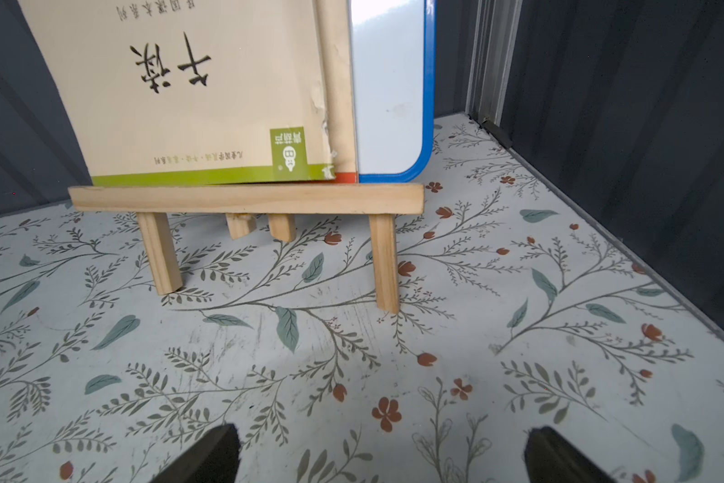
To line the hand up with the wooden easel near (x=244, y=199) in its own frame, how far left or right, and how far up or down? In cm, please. 7.8 cm left, 4.5 cm up
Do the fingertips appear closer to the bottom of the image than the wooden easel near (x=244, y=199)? yes
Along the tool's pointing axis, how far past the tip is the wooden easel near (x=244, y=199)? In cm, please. 10.1 cm
